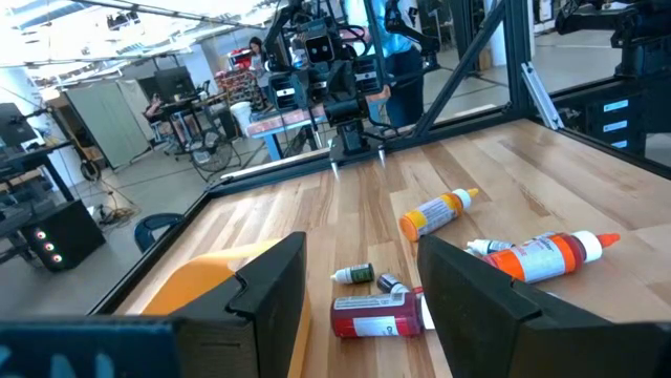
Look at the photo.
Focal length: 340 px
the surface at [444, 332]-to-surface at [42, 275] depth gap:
9 feet.
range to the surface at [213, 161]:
15 feet.
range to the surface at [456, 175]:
2 feet.
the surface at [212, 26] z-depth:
15 feet.
